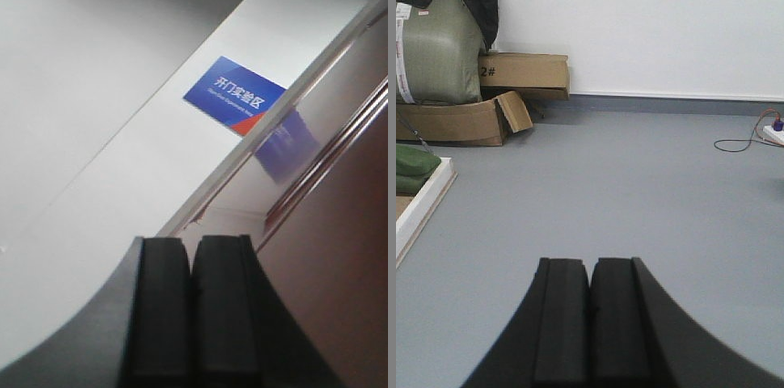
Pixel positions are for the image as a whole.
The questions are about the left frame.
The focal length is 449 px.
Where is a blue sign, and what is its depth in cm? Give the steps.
Position in the image: (234, 94)
Edge pixels: (216, 121), (250, 69)
Apparent size = sqrt((250 - 216)**2 + (121 - 69)**2) = 62 px
Real size ~ 30.0 cm
Depth = focal length * real size / apparent size = 449 * 30.0 / 62 = 217.3 cm
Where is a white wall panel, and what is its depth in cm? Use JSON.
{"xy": [39, 90], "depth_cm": 356.6}
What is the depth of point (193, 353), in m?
0.076
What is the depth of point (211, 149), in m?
2.098
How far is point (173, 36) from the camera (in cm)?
333.5
